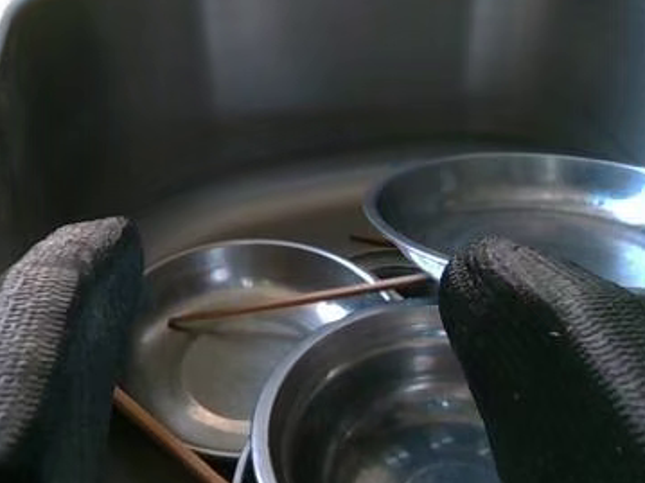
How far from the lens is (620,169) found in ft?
1.451

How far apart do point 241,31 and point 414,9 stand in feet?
0.418

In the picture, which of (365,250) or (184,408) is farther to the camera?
(365,250)

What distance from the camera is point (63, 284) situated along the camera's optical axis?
75 millimetres

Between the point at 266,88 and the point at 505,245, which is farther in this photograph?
the point at 266,88

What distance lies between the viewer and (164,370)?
15.72 inches

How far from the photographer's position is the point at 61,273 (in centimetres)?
7.7

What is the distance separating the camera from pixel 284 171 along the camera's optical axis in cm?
54.2

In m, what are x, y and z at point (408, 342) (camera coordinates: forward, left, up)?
(0.337, -0.038, -0.044)

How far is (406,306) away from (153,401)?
0.139 m

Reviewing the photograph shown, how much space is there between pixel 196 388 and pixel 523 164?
23.5 centimetres

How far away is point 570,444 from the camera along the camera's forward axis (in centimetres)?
7.5

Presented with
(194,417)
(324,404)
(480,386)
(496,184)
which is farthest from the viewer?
(496,184)

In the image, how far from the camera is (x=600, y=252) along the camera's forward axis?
0.418m

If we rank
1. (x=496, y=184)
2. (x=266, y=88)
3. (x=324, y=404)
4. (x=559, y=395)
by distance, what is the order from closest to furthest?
(x=559, y=395) < (x=324, y=404) < (x=496, y=184) < (x=266, y=88)

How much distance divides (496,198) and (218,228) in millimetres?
183

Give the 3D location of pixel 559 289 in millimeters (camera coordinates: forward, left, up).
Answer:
(83, -25, -5)

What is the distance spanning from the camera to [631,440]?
6.6 cm

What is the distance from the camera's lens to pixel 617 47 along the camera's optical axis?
0.515 m

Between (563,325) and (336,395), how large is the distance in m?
0.248

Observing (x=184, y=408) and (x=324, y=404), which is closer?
(x=324, y=404)

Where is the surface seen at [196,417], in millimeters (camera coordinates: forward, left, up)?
(387, 66, -92)

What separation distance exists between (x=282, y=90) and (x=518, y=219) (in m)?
0.190
